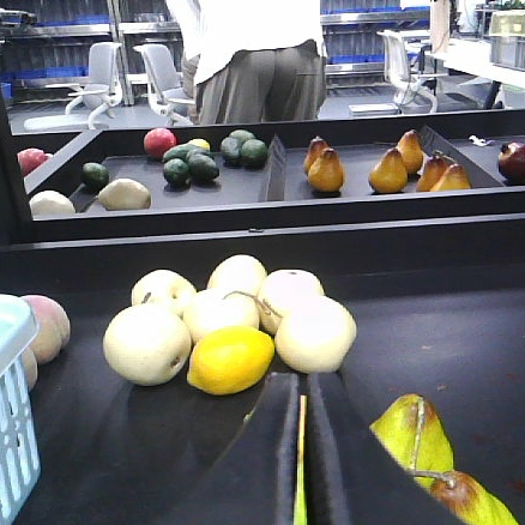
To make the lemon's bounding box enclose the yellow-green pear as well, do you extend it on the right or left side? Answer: right
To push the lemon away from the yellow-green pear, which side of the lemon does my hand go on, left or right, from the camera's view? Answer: right
